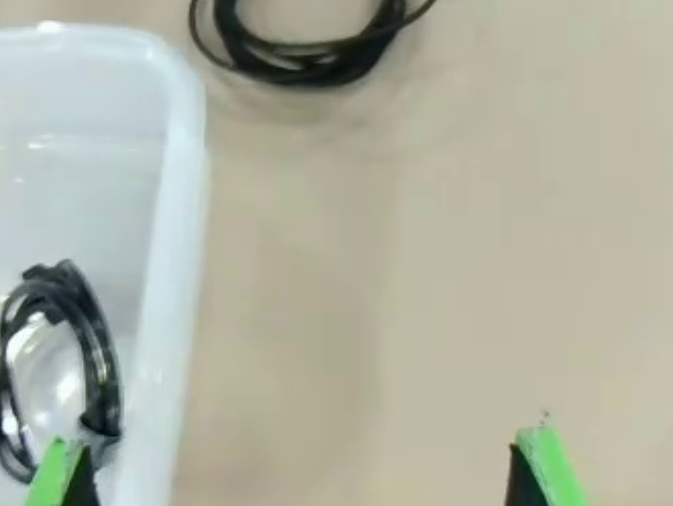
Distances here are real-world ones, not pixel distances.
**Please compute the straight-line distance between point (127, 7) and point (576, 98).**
That's roughly 29.2 centimetres.

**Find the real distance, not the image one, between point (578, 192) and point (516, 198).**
It's about 3.6 centimetres.

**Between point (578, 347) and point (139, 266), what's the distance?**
Estimated: 25.3 centimetres.

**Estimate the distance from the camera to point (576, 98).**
41.9 centimetres from the camera.

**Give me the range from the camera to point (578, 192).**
Estimated at 40.9 centimetres.

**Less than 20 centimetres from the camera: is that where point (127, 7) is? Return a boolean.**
False

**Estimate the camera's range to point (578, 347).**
Somewhere near 39.3 centimetres.

